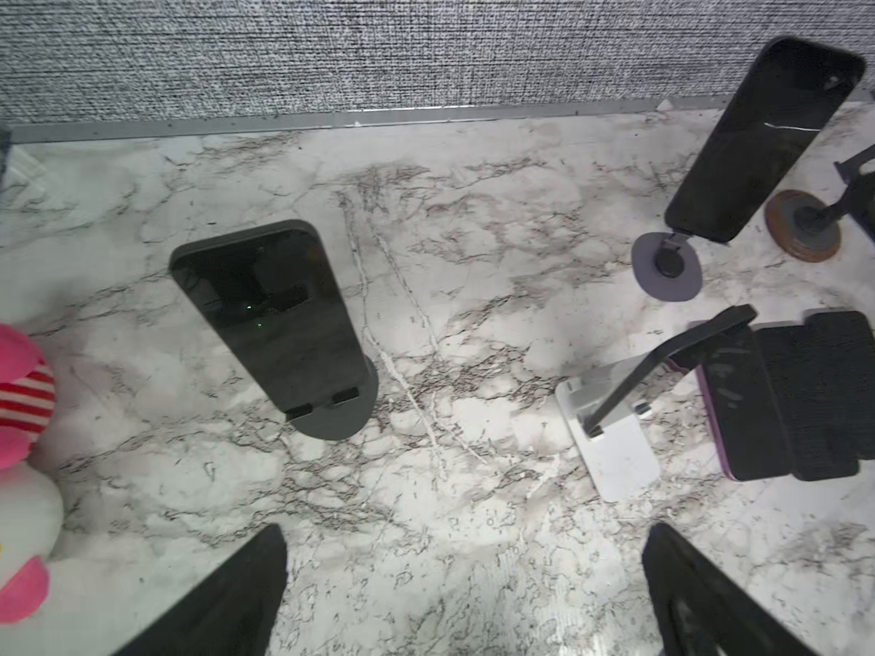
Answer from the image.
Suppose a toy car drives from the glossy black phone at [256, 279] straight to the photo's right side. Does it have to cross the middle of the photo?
yes
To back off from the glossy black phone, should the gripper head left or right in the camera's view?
right
